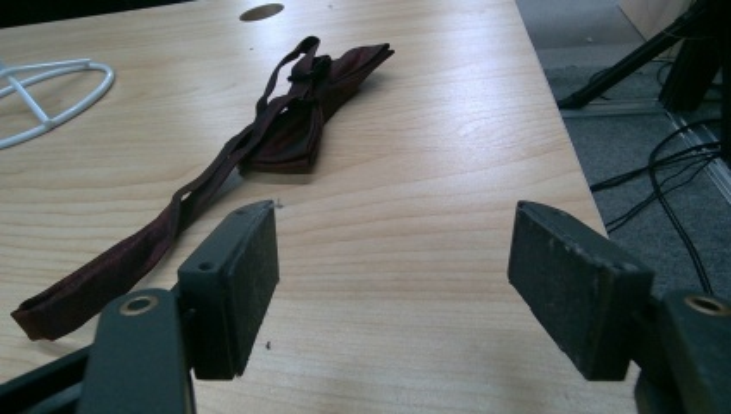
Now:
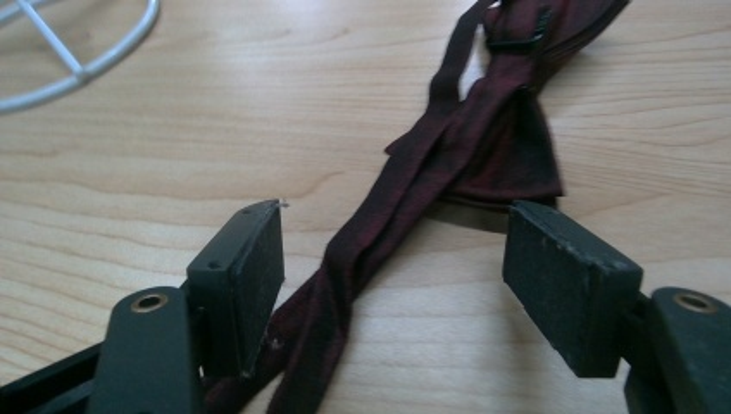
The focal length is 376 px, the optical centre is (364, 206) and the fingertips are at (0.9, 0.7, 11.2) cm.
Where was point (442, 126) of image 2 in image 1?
[255, 124]
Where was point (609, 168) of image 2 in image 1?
[363, 145]
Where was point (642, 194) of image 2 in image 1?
[376, 156]
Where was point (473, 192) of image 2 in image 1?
[263, 159]
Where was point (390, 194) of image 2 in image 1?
[217, 166]
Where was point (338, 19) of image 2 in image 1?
[230, 79]
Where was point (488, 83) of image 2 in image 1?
[281, 98]
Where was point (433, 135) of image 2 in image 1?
[249, 129]
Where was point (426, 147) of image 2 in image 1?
[242, 136]
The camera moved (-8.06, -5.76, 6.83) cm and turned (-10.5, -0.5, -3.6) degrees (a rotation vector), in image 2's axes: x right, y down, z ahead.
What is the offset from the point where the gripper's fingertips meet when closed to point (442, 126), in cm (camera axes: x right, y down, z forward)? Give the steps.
Same point in image 1: (255, 124)
Lens distortion: small
With the camera's turn undone = (255, 124) rotated by (10.5, 0.5, 3.6) degrees = (260, 41)
Disparity in x = 260 - 442 = -182 px
Pixels from centre = 260 - 364 = -104 px
Depth = (focal length · move right - pixels from centre · move ahead) / disparity = (376 · (-8.06) - (-104) · 6.83) / (-182) = (-3030.56 - (-710.32)) / (-182) = -2320.24 / (-182) = 12.7 cm
Right of the camera = (x - centre x) · depth / focal length = (442 - 364) · 12.7 / 376 = 2.6 cm
Down from the camera = (y - centre y) · depth / focal length = (126 - 206) · 12.7 / 376 = -2.7 cm
From the fingertips = (right, down, depth) - fingertips = (2.6, -2.7, 12.7) - (0.9, 0.7, 11.2) = (1.7, -3.4, 1.5) cm
Between the fingers? no
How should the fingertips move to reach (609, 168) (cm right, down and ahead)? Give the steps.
Same point in image 1: (363, 145)
Lens distortion: small
With the camera's turn undone = (363, 145) rotated by (10.5, 0.5, 3.6) degrees = (373, 71)
Disparity in x = 373 - 609 = -236 px
Pixels from centre = 373 - 364 = 9 px
Depth = (focal length · move right - pixels from centre · move ahead) / disparity = (376 · (-8.06) - 9 · 6.83) / (-236) = (-3030.56 - 61.47) / (-236) = -3092.03 / (-236) = 13.1 cm
Right of the camera = (x - centre x) · depth / focal length = (609 - 364) · 13.1 / 376 = 8.5 cm
Down from the camera = (y - centre y) · depth / focal length = (168 - 206) · 13.1 / 376 = -1.3 cm
From the fingertips = (right, down, depth) - fingertips = (8.5, -1.3, 13.1) - (0.9, 0.7, 11.2) = (7.6, -2.0, 1.9) cm
Between the fingers? no
